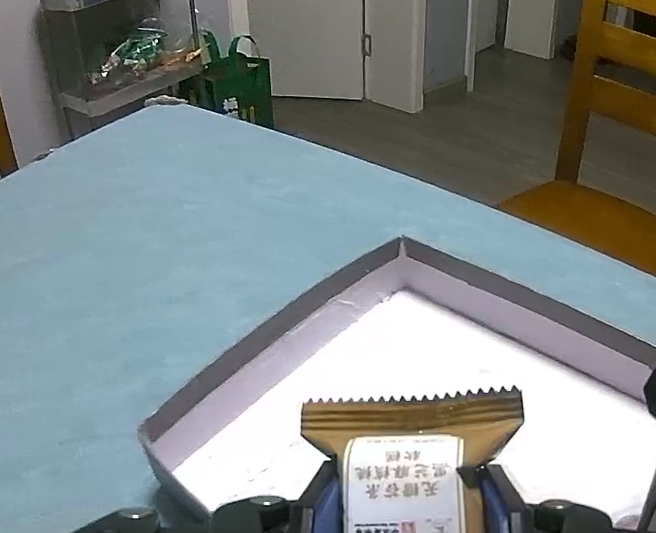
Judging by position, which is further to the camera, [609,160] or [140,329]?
[609,160]

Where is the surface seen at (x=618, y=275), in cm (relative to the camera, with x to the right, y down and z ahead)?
(19.1, 0.3, 35.7)

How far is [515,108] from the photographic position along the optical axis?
8.146ft

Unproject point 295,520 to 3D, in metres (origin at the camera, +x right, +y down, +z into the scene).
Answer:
(-0.007, 0.048, 0.104)

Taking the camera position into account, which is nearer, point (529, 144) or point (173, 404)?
point (173, 404)

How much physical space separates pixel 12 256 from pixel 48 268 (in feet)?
0.168

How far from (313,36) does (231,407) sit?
2487mm

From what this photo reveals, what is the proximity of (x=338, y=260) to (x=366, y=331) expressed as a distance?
0.072 meters

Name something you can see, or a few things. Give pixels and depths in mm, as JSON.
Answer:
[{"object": "white printed label", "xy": [410, 505], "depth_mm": 125}, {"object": "bright white floor", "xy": [398, 349], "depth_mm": 314}, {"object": "pale blue tabletop", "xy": [78, 280], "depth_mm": 396}]

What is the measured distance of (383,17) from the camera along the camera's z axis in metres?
2.324

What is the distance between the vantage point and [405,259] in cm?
34.4

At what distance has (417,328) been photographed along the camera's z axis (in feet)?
1.073

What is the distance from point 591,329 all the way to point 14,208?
492mm

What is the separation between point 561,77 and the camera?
2835 millimetres

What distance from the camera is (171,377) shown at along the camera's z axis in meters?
0.315

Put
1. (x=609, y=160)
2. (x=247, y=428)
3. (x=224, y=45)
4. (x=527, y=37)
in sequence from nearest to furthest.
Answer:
(x=247, y=428) < (x=224, y=45) < (x=609, y=160) < (x=527, y=37)

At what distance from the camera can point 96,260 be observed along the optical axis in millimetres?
414

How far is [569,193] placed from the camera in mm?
1069
